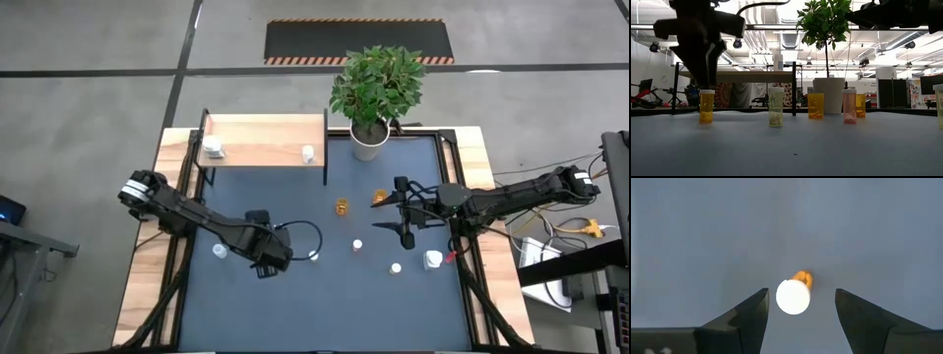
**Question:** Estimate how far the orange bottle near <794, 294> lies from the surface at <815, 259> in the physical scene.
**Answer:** approx. 0.063 m

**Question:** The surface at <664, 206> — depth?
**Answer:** approx. 0.197 m

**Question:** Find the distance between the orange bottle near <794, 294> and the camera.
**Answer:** approx. 0.116 m

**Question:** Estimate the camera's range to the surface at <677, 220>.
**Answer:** approx. 0.196 m

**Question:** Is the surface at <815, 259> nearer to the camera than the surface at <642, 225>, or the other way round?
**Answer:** the surface at <815, 259>

